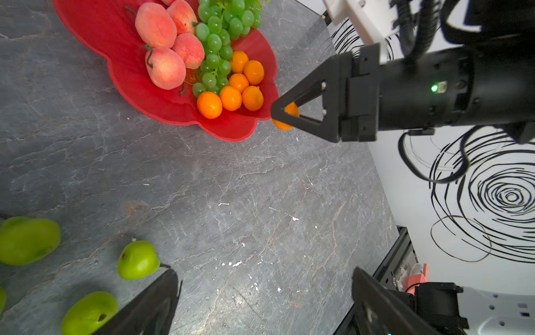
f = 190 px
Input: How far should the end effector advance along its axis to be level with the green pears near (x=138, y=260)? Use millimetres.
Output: 49
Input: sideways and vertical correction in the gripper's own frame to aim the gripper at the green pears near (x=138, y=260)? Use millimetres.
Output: 109 left, 50 down
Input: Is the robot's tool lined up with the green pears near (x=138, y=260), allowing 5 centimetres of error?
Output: No.
